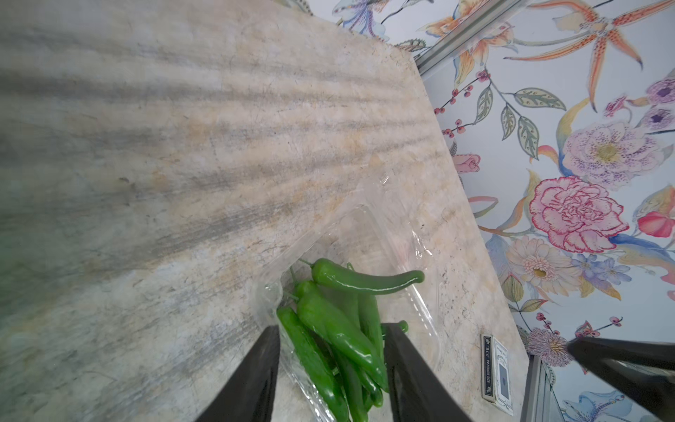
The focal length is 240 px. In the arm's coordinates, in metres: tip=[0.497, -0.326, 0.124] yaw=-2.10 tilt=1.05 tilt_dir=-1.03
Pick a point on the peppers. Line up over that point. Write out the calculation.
Peppers: at (339, 321)
Where the gripper would land: (238, 326)
Gap right in the image ~ 0.053 m
Gap up in the image ~ 0.003 m
Image right, in the arm's axes = (cos(yaw), sin(yaw)) = (cos(-2.10), sin(-2.10)) = (-0.505, -0.863)
Image up, in the arm's axes = (-sin(yaw), cos(yaw)) = (0.863, -0.505)
Move = gap right * image right + gap up * image up = 0.053 * (-0.505, -0.863) + 0.003 * (0.863, -0.505) = (-0.024, -0.047) m
Goal = tip + move = (0.497, -0.326) + (-0.024, -0.047) = (0.473, -0.373) m
Distance to move = sqrt((-0.024)**2 + (-0.047)**2) = 0.053 m
Lined up before moving (within 0.02 m)? 0.053 >= 0.02, so no
